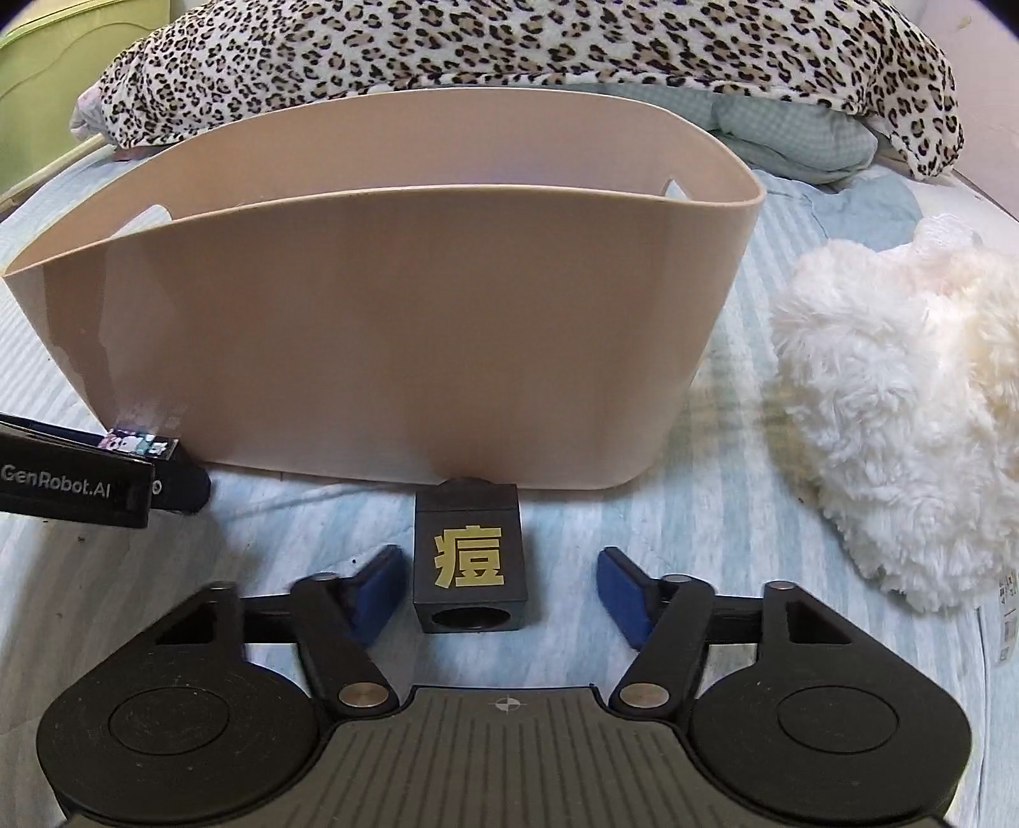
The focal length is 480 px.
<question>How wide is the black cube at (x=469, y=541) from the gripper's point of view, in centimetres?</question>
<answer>The black cube at (x=469, y=541) measures 3.2 cm across.</answer>
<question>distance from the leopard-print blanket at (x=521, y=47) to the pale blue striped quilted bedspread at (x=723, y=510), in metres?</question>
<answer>The real-world distance between the leopard-print blanket at (x=521, y=47) and the pale blue striped quilted bedspread at (x=723, y=510) is approximately 0.559 m.</answer>
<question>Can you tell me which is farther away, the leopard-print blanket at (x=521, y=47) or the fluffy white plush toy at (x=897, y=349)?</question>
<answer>Comparing the leopard-print blanket at (x=521, y=47) with the fluffy white plush toy at (x=897, y=349), the object at greater depth is the leopard-print blanket.</answer>
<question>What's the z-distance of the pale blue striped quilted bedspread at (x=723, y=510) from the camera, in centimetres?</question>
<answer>The pale blue striped quilted bedspread at (x=723, y=510) is at a depth of 17.3 cm.</answer>
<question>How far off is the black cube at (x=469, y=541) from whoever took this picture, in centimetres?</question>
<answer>In camera coordinates, the black cube at (x=469, y=541) has a depth of 13.7 cm.</answer>
